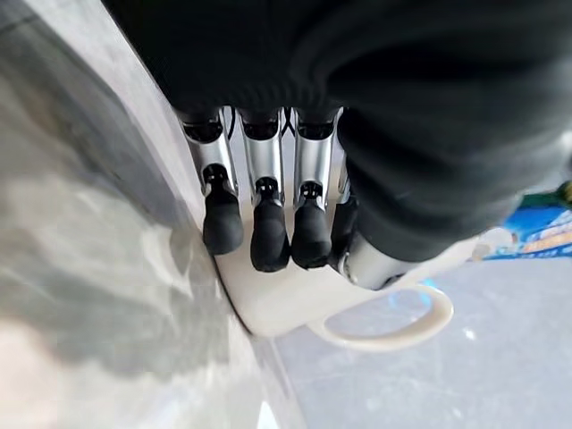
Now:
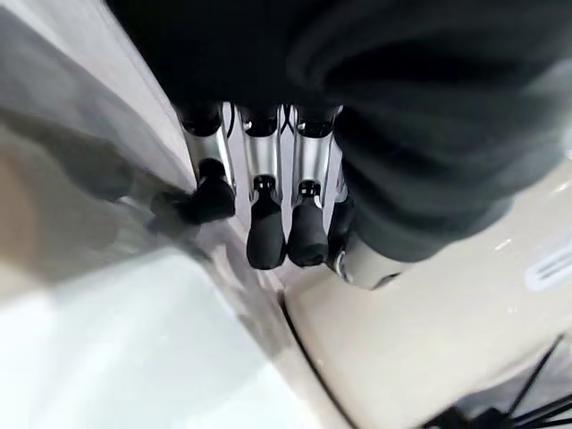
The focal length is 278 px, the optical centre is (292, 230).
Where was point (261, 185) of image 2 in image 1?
on the gripper
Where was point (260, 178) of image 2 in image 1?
on the gripper
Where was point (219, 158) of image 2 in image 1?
on the gripper
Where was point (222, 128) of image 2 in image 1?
on the gripper
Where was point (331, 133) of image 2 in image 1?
on the gripper
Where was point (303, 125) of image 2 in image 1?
on the gripper
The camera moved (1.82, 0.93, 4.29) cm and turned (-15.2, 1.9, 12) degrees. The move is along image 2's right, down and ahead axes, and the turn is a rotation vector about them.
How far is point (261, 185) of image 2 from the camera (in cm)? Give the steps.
In image 1: it moves with the camera, so can't triangulate
Estimated depth ≈ 13.8 cm
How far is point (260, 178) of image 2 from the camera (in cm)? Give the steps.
In image 1: it moves with the camera, so can't triangulate
Estimated depth ≈ 13.7 cm
